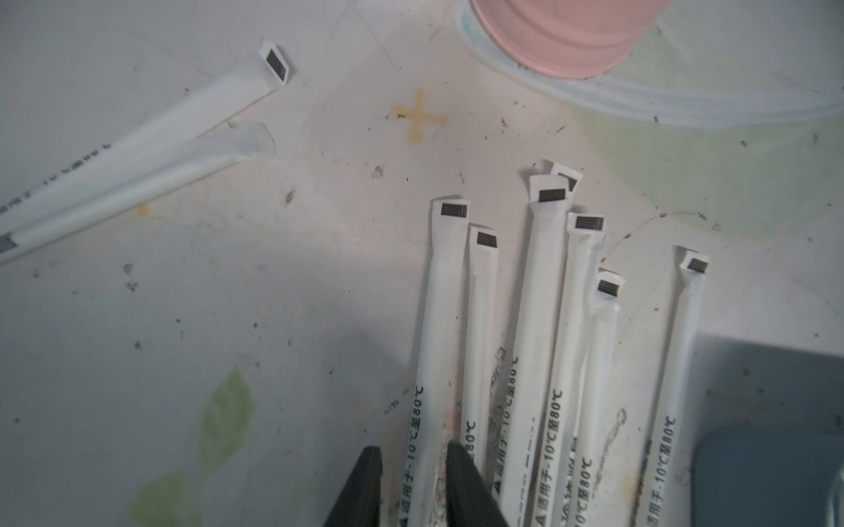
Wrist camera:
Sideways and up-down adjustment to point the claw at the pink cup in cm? right: 6, up: 12
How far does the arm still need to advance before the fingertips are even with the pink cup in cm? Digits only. 9
